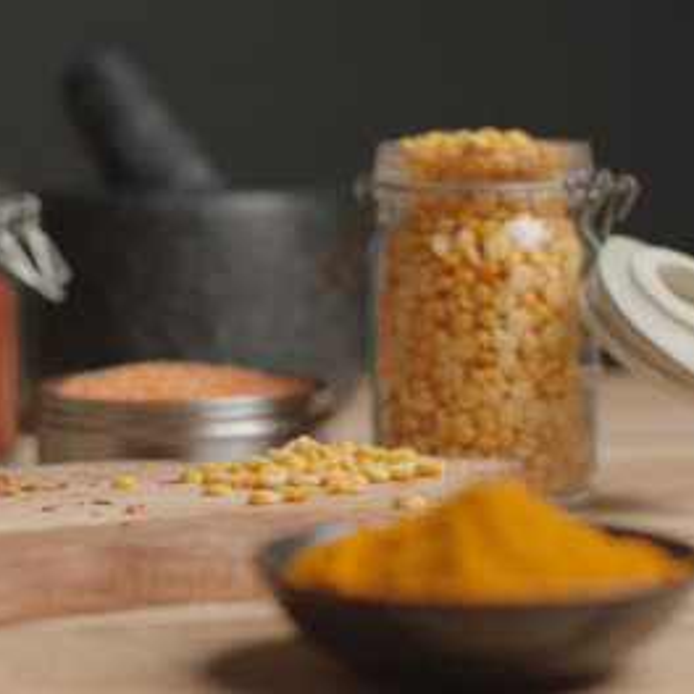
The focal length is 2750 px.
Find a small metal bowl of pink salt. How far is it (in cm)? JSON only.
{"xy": [174, 411], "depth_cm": 116.5}
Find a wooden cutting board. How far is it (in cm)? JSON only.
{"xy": [46, 550], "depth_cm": 95.9}
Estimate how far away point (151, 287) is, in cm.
132.6
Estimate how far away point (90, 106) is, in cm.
138.9
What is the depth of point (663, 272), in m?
1.148
